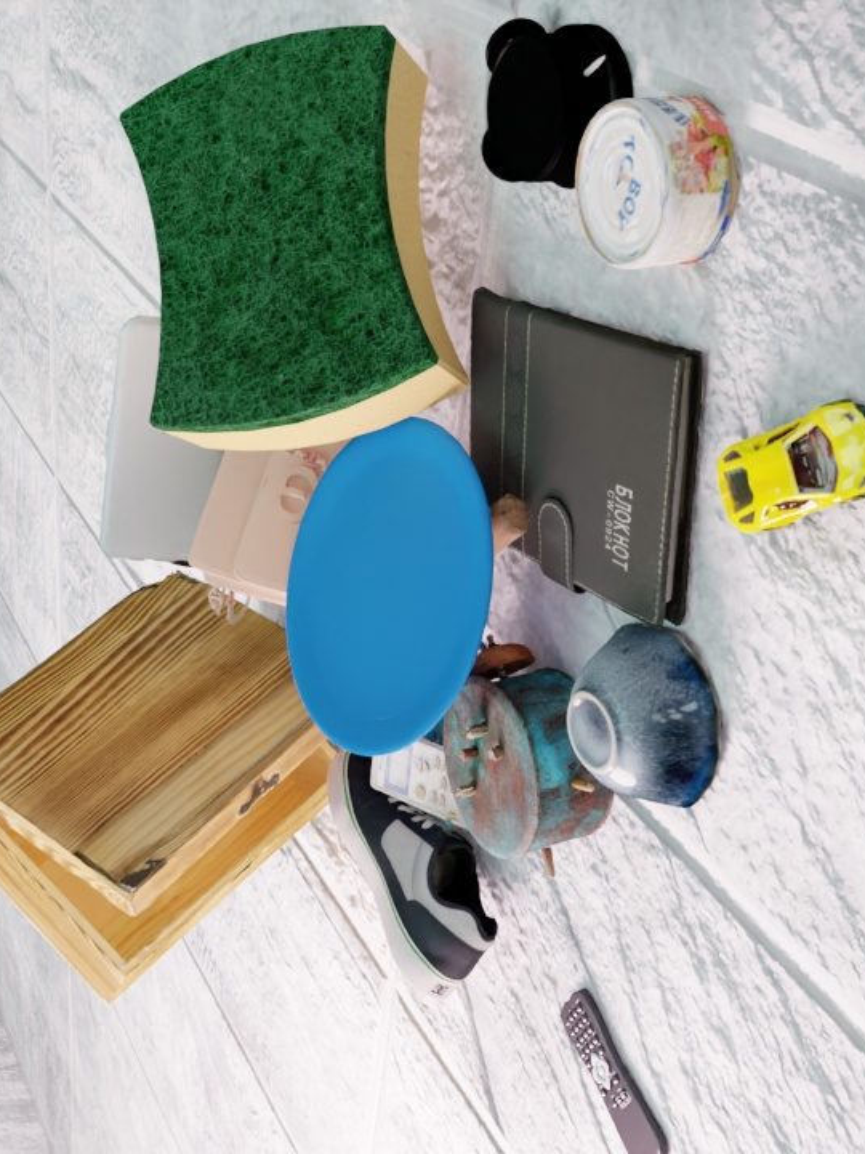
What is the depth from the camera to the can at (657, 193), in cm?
75.8
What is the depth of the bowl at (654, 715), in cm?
85.2
